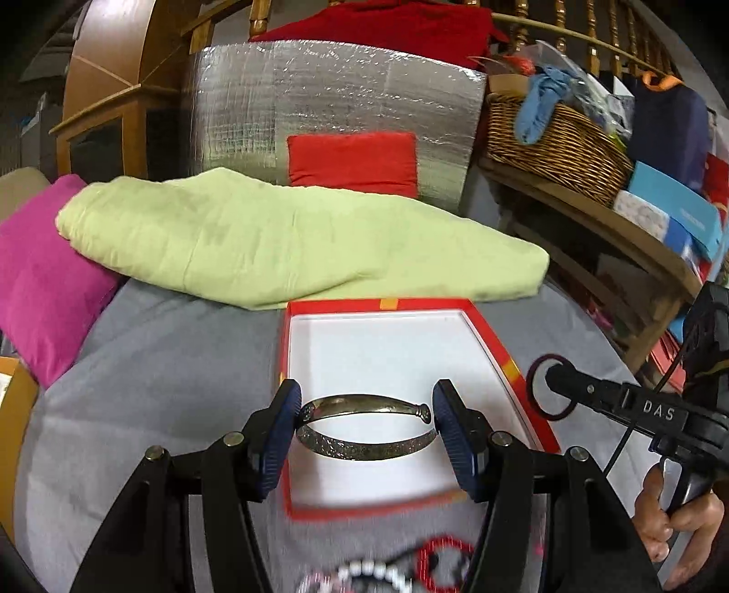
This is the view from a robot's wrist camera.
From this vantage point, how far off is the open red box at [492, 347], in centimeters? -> 35.0 centimeters
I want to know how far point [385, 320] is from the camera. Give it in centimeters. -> 38.8 centimeters
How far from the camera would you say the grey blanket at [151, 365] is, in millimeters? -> 271 millimeters
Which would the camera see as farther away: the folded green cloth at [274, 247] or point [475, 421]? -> The folded green cloth at [274, 247]
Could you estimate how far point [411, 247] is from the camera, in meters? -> 0.462 meters
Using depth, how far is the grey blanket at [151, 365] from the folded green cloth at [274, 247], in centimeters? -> 24.0 centimeters
